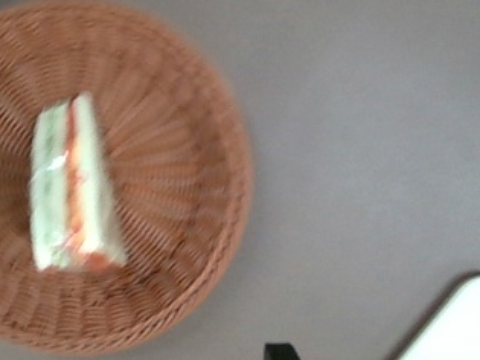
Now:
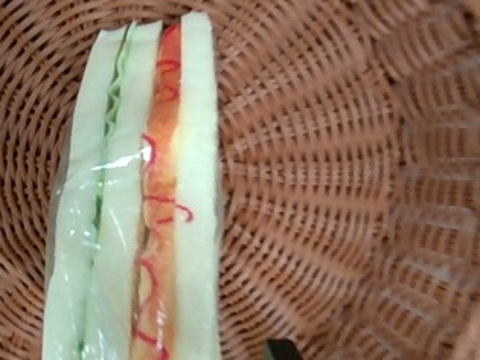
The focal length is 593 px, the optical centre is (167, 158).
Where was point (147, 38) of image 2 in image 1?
[60, 112]
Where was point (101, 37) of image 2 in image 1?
[41, 116]
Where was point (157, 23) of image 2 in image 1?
[65, 103]
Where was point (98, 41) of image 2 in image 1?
[39, 118]
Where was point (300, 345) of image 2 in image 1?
[171, 247]
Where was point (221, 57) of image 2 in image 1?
[101, 113]
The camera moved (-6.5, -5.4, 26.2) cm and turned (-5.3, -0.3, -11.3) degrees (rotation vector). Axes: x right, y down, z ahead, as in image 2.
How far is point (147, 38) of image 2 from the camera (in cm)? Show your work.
Match in image 1: (60, 112)
Lens distortion: small
Without the rotation = (60, 112) rotated by (5.3, 0.3, 11.3) degrees = (78, 37)
Shift in x = 78 - 147 = -69 px
Pixels from centre = 78 - 167 = -89 px
Depth = (focal length · move right - pixels from centre · move ahead) / shift = (593 · (-6.5) - (-89) · 26.2) / (-69) = (-3854.5 - (-2331.8)) / (-69) = -1522.7 / (-69) = 22.1 cm
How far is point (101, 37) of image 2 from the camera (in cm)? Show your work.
Match in image 1: (41, 116)
Lens distortion: small
Without the rotation = (41, 116) rotated by (5.3, 0.3, 11.3) degrees = (59, 37)
Shift in x = 59 - 101 = -42 px
Pixels from centre = 59 - 167 = -108 px
Depth = (focal length · move right - pixels from centre · move ahead) / shift = (593 · (-6.5) - (-108) · 26.2) / (-42) = (-3854.5 - (-2829.6)) / (-42) = -1024.9 / (-42) = 24.4 cm
